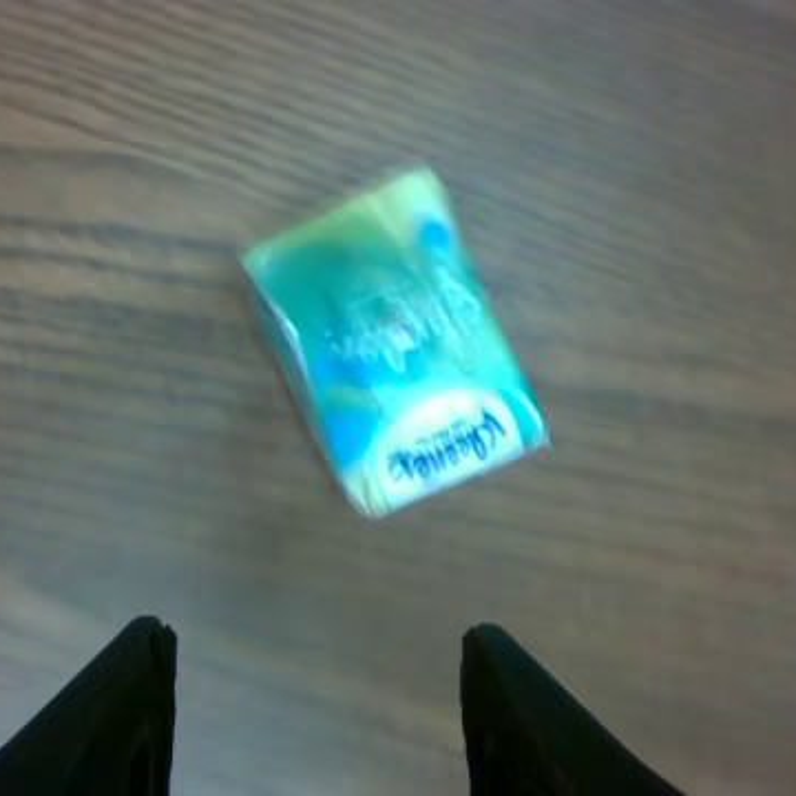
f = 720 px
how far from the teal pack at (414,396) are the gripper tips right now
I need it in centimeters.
8.2

